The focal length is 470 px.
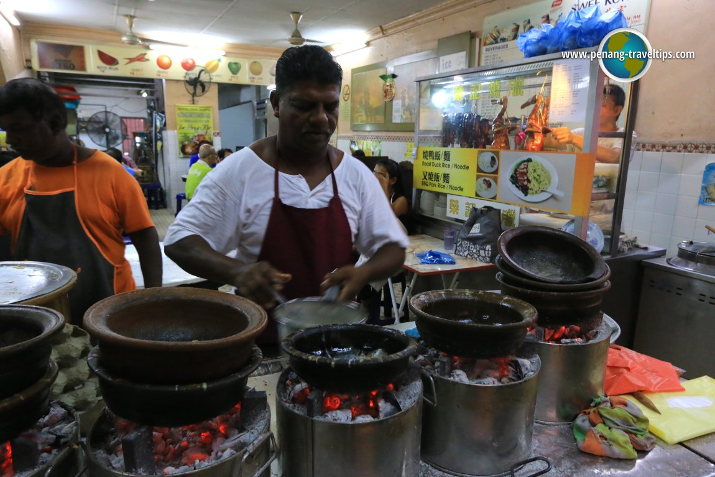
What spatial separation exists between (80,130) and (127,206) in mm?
12817

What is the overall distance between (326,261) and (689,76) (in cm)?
358

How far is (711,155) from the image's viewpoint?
3.54 metres

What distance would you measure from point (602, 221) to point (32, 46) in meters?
9.35

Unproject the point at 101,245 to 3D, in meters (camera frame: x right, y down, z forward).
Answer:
(-1.13, 0.03, 2.07)

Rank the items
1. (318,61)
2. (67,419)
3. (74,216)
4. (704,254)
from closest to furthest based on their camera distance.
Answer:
(67,419) < (318,61) < (74,216) < (704,254)

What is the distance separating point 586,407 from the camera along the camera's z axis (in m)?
1.58

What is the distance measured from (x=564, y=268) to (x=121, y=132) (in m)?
12.0

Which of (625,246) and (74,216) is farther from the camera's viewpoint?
(625,246)

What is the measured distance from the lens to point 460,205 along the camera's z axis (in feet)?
14.2

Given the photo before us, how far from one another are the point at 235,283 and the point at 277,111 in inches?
25.9

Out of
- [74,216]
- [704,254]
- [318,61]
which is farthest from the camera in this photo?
[704,254]

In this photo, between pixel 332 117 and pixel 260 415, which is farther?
pixel 332 117

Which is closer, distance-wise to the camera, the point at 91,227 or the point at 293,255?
the point at 293,255

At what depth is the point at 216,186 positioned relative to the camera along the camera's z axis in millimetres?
1602

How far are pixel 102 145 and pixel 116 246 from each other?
10.7m

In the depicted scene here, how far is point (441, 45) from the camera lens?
623cm

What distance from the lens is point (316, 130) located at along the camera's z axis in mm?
1557

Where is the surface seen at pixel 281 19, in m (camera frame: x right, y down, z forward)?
(-1.20, -3.46, 7.45)

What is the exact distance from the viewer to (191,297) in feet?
3.66

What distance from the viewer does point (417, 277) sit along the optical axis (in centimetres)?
419

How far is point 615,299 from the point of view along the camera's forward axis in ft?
12.0

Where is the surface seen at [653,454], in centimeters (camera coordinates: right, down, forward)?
(88, 64, 140)
